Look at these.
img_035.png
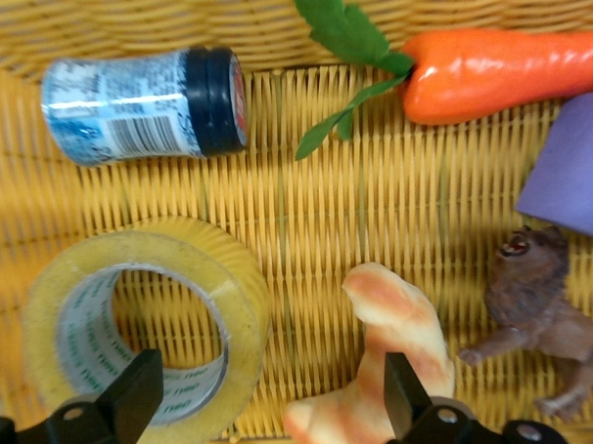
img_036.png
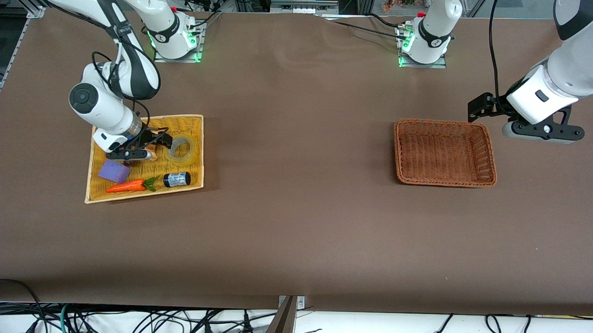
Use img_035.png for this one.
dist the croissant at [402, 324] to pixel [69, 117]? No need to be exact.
7 in
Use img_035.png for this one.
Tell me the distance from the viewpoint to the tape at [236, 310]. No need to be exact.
7 in
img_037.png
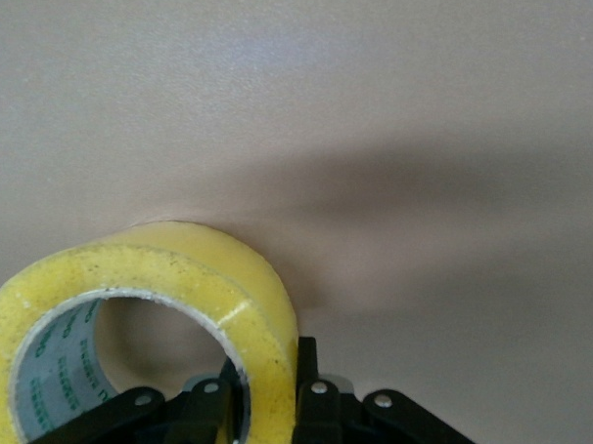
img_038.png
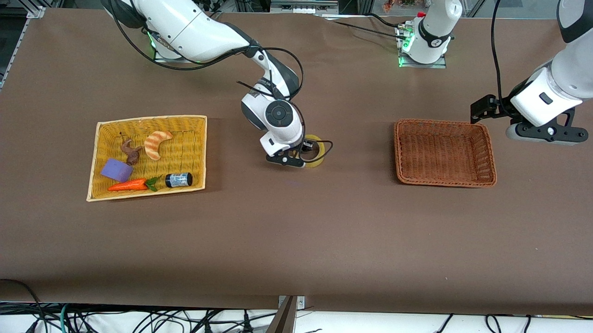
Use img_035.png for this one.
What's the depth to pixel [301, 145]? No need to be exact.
8 in
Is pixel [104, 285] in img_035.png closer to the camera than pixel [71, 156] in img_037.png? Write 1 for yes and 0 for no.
0
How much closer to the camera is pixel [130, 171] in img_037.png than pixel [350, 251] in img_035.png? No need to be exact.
2 in
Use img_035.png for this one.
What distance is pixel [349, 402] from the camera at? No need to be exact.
8 in
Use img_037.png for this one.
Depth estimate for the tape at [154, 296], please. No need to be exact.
5 in
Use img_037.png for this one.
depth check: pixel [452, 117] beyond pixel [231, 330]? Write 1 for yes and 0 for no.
1
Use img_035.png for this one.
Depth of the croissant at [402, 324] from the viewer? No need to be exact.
7 in
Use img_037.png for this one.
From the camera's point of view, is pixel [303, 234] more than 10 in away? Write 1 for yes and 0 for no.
0
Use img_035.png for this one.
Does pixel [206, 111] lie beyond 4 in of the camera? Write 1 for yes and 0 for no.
1
